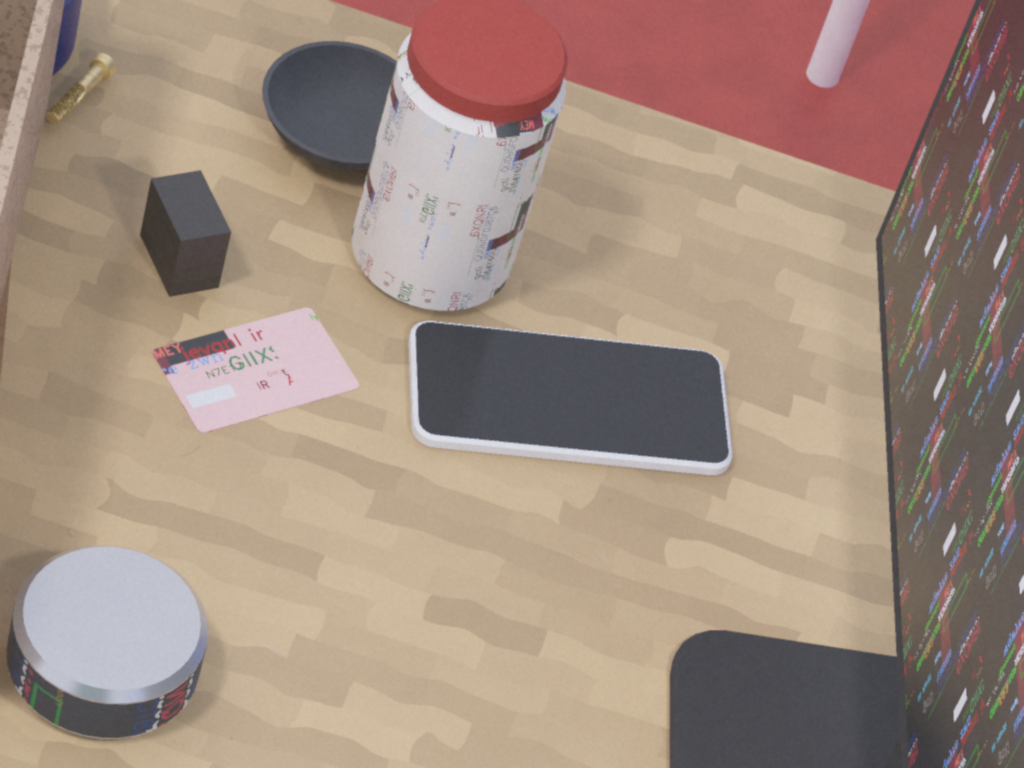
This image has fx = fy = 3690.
Is the bowl at (329, 101) less than 0.81 m away from where the picture was taken?
A: No
B: Yes
-> A
Is it the case that the can at (106, 642) is closer to the camera than the bolt at (82, 87)?
A: No
B: Yes
-> B
Find the distance between the block at (185, 233) and the camera.
A: 1.7 m
B: 0.9 m
-> A
Pick the nearer of the point at (355, 1) and the point at (251, 426).
A: the point at (355, 1)
B: the point at (251, 426)
-> B
What depth would a depth sensor at the camera report for the point at (586, 487)?
A: 3.6 m
B: 1.7 m
-> B
